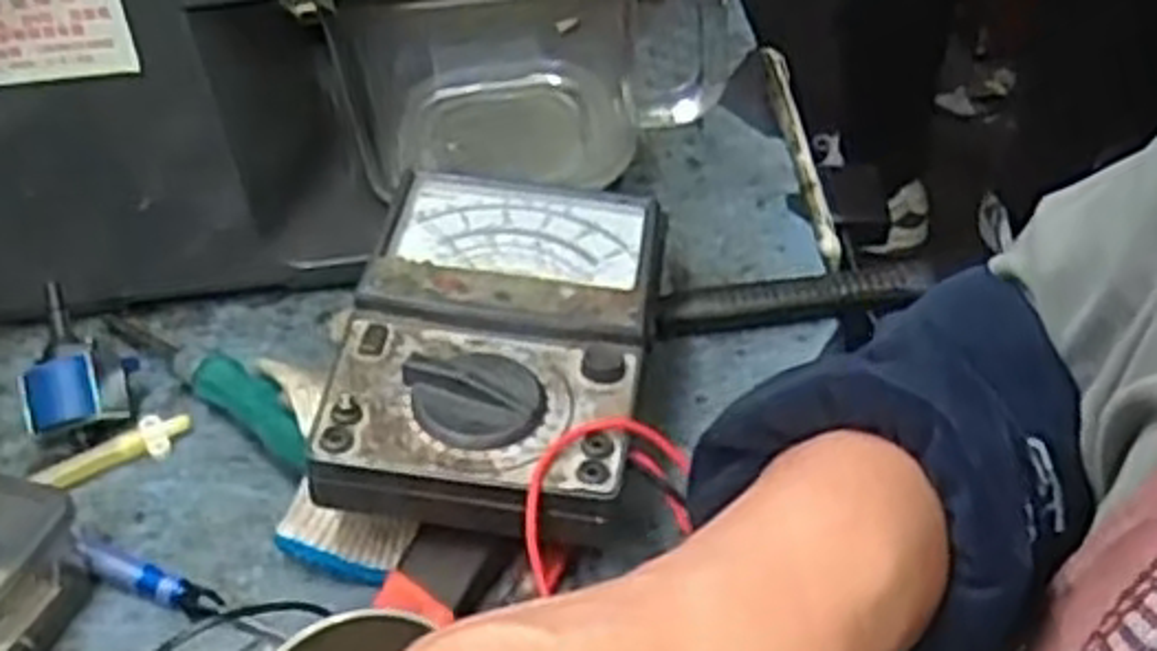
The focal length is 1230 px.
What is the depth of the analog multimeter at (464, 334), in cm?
47.4
